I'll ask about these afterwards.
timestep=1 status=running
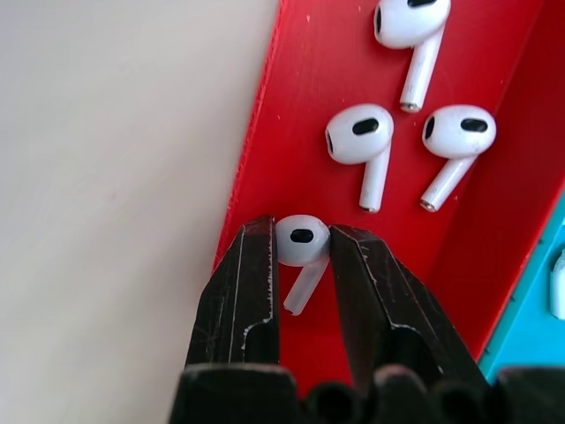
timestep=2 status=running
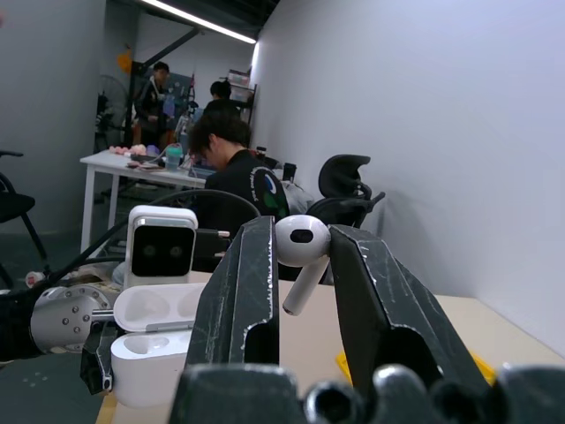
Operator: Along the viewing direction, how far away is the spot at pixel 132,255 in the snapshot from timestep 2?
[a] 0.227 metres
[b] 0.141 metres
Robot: [a]
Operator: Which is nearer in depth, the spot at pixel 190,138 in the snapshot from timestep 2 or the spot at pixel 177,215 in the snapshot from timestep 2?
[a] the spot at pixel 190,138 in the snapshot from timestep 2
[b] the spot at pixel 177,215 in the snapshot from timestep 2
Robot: [b]
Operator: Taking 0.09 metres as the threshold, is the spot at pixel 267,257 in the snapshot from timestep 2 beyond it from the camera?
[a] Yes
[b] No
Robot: [b]
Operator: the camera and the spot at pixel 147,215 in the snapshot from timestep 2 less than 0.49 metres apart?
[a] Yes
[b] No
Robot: [a]
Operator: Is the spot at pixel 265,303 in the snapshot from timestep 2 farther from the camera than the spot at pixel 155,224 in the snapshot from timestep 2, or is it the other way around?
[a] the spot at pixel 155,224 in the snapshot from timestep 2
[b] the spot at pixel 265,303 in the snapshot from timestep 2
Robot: [a]
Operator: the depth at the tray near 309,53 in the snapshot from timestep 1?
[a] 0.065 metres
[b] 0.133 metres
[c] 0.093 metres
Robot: [c]
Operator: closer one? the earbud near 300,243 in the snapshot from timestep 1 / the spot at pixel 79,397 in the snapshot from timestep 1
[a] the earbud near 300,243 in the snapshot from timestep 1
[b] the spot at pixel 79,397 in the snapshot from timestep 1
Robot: [a]
